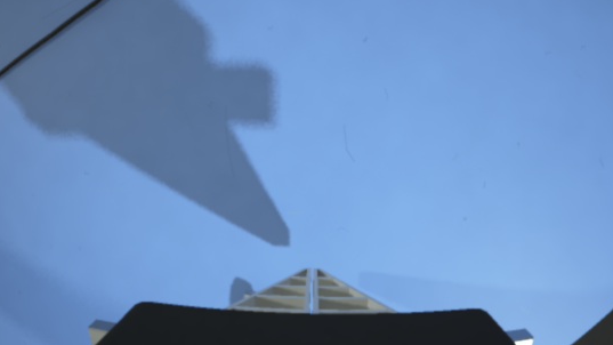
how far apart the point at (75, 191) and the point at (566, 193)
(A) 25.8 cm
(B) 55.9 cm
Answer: (A) 25.8 cm
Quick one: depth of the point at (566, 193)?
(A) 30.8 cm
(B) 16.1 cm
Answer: (B) 16.1 cm
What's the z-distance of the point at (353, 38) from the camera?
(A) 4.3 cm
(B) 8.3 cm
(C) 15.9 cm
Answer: (C) 15.9 cm
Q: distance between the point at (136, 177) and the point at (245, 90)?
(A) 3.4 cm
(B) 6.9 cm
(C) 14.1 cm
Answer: (B) 6.9 cm
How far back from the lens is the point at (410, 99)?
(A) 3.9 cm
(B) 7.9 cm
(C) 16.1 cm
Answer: (C) 16.1 cm
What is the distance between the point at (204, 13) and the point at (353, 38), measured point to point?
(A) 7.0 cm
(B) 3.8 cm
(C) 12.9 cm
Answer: (A) 7.0 cm
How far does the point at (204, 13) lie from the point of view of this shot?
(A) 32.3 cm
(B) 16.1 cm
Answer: (B) 16.1 cm
